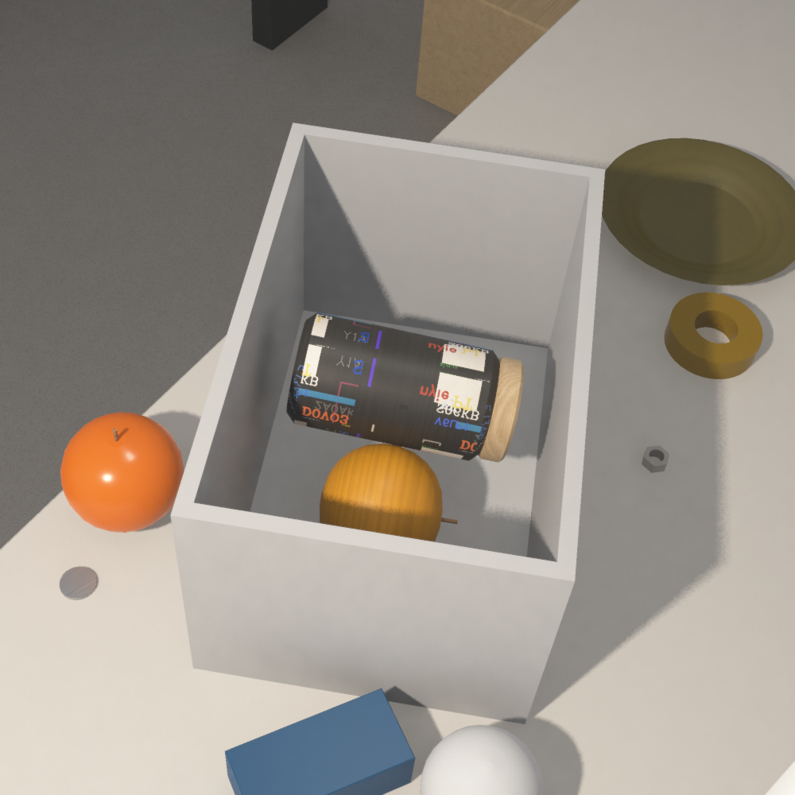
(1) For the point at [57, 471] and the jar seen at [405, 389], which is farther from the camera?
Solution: point at [57, 471]
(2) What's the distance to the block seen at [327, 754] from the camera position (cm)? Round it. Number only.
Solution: 69
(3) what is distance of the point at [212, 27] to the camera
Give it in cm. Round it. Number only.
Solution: 246
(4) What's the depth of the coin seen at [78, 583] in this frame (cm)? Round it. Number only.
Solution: 78
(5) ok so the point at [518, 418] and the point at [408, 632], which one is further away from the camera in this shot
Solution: point at [518, 418]
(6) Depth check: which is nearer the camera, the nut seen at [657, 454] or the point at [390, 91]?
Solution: nut seen at [657, 454]
